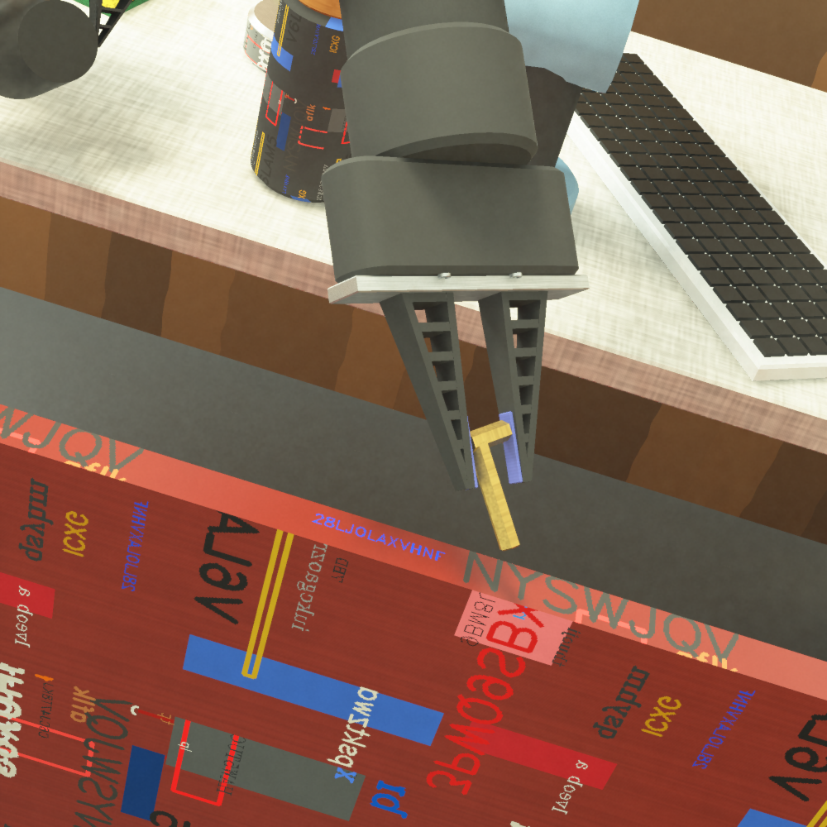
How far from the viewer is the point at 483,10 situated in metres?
0.490

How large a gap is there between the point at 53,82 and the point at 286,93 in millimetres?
156

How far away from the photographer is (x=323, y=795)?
60.3cm

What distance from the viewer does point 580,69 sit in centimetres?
86.0

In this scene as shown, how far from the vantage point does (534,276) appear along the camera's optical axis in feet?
1.683

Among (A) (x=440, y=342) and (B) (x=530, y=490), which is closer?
(A) (x=440, y=342)

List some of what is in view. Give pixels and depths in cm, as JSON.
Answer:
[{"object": "cup", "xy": [43, 46], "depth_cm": 76.8}]

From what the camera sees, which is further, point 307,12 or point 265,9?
point 265,9

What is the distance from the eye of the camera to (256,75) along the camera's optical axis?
1.037 m

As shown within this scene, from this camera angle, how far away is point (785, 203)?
1.088m

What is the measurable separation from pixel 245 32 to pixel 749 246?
0.423 m

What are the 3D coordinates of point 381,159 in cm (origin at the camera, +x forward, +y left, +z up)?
(47.5, 1.1, 9.0)

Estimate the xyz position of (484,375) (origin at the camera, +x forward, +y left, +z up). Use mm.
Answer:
(1739, -92, 50)

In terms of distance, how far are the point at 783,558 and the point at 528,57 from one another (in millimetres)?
1077

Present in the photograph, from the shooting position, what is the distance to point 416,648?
532 millimetres

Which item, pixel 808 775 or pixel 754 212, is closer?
pixel 808 775

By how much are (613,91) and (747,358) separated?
34.4cm

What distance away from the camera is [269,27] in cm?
102.5
